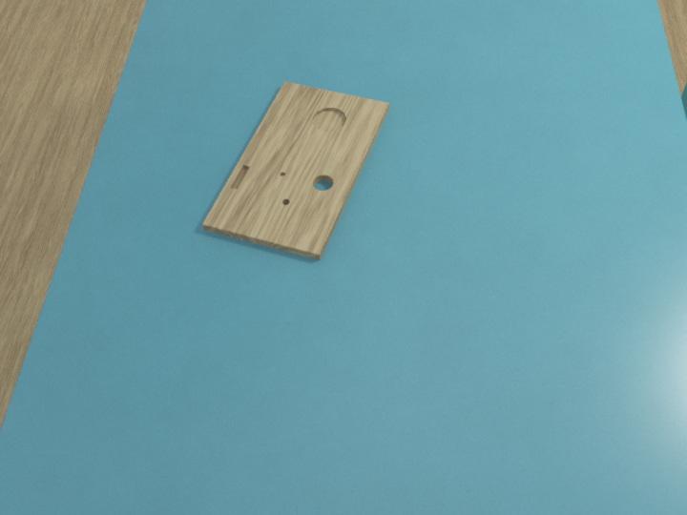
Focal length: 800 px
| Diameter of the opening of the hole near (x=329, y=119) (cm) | 3.2 cm |
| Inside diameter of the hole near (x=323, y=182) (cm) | 1.9 cm |
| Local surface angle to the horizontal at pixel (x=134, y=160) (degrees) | 0° |
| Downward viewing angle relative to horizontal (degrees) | 54° |
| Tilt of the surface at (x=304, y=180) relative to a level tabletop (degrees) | 0° |
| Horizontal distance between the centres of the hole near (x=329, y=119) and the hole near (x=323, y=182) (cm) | 7.9 cm |
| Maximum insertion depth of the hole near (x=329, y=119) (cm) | 0.4 cm |
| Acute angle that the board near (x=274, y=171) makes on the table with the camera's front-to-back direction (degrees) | 25° |
